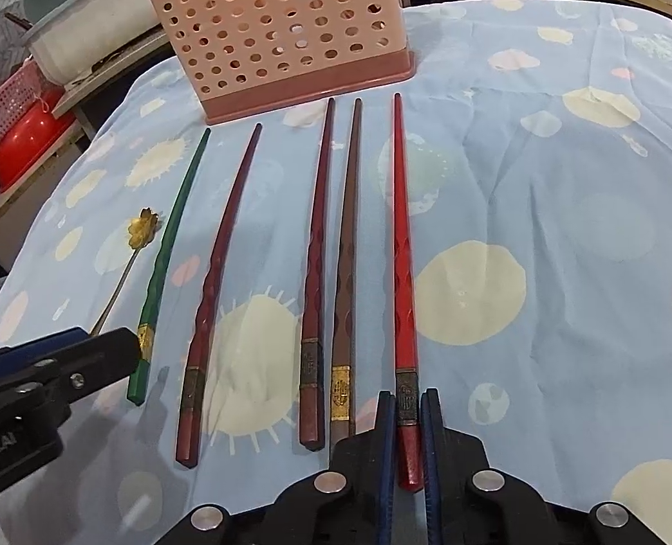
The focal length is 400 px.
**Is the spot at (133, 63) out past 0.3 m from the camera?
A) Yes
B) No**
A) Yes

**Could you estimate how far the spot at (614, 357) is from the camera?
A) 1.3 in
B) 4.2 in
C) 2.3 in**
B) 4.2 in

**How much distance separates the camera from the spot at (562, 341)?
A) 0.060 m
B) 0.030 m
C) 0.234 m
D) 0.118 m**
D) 0.118 m

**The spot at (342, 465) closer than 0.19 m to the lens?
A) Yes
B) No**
A) Yes

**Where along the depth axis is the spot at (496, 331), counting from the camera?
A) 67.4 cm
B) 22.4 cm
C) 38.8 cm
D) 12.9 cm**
D) 12.9 cm

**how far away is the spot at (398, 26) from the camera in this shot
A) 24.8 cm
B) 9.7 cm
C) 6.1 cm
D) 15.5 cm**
A) 24.8 cm

